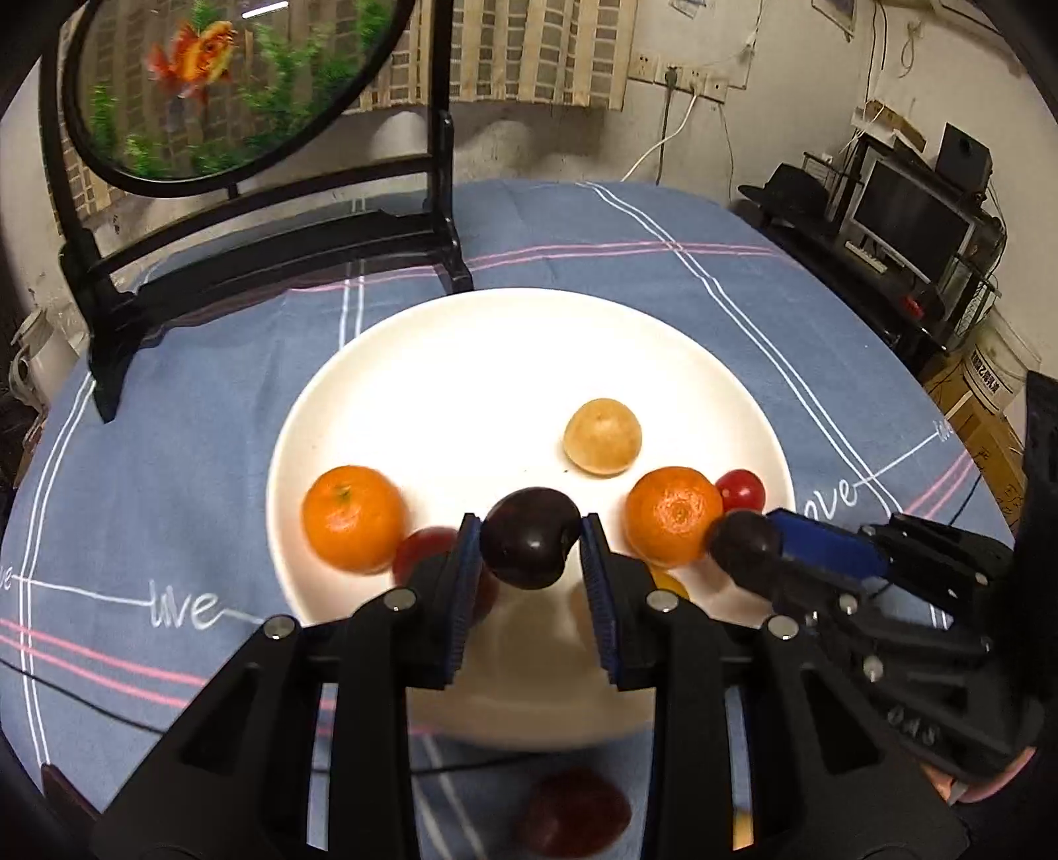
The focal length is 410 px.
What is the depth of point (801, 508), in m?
0.198
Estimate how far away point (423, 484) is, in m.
0.193
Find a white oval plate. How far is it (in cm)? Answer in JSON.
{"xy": [457, 398], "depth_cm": 22.7}
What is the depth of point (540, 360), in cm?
24.8
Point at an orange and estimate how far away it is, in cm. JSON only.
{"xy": [354, 515], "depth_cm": 14.0}
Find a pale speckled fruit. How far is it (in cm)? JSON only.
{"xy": [604, 434], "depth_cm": 18.3}
